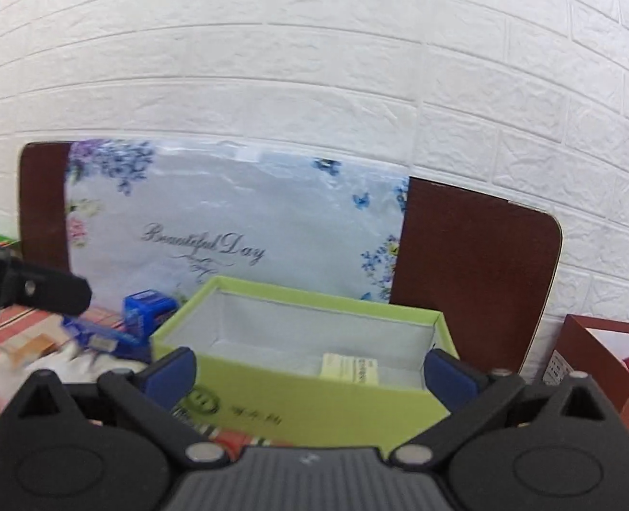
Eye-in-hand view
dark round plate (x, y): not in the image
